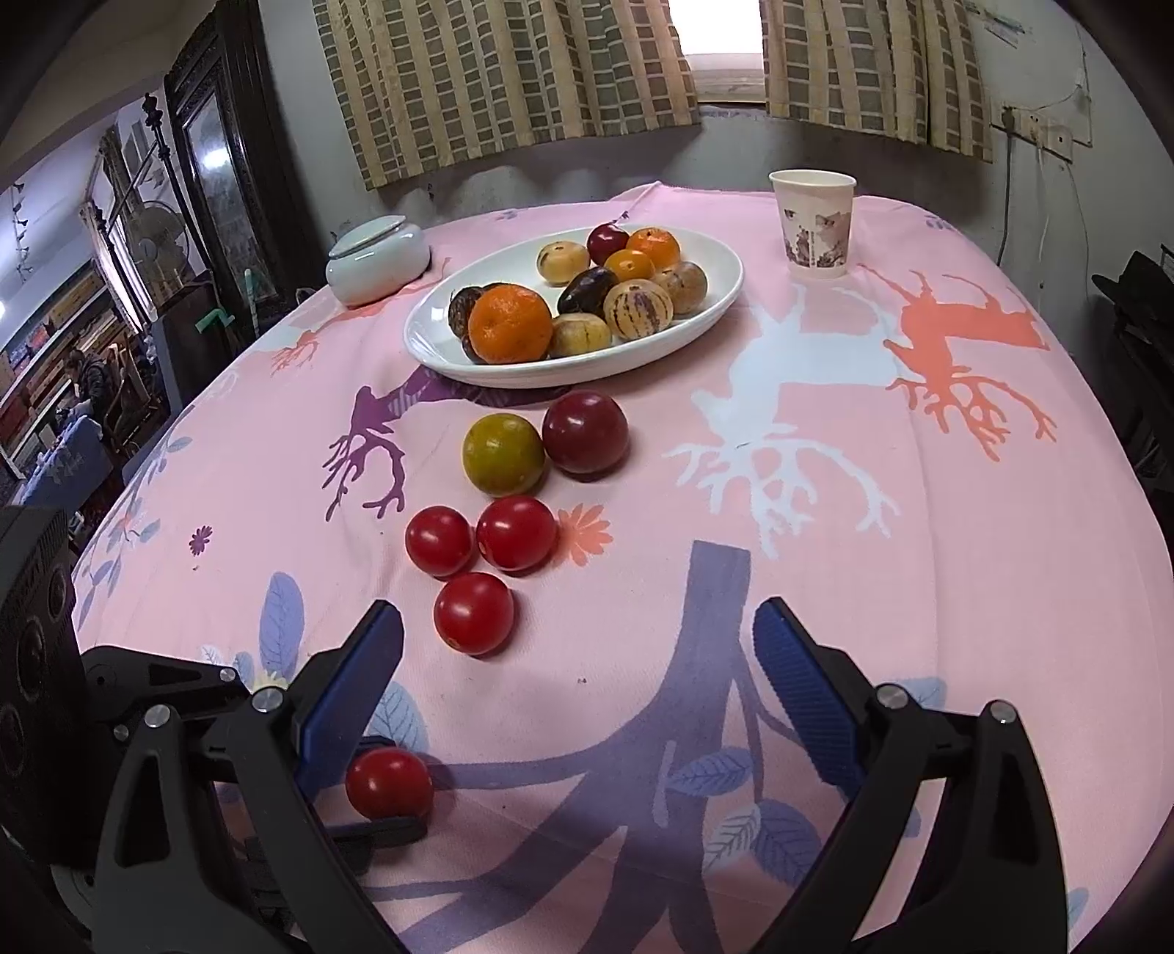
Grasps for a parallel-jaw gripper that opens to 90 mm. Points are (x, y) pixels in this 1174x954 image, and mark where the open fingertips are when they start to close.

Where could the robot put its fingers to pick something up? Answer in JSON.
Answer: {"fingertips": [[418, 640], [552, 602]]}

